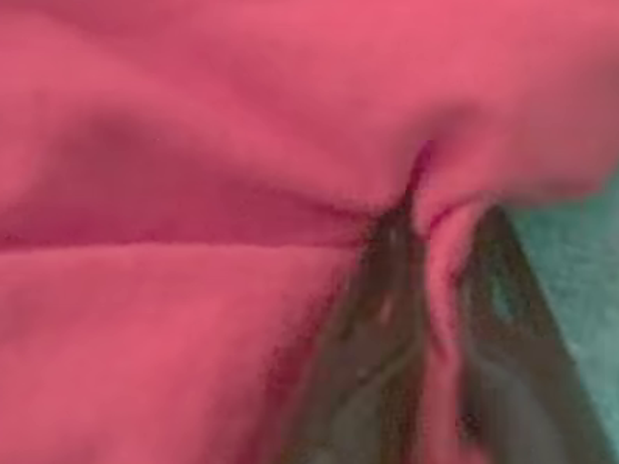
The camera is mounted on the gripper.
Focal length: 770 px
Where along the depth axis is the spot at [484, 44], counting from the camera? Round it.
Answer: ~0.09 m
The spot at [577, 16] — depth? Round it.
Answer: ~0.08 m
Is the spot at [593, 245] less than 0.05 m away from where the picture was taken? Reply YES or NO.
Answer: NO
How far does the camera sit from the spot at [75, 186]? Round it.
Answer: ~0.10 m
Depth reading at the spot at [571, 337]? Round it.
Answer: ~0.09 m
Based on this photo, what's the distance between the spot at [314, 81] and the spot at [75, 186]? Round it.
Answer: ~0.03 m
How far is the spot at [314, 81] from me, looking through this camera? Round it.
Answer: ~0.09 m
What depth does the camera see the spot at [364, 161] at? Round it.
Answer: ~0.09 m
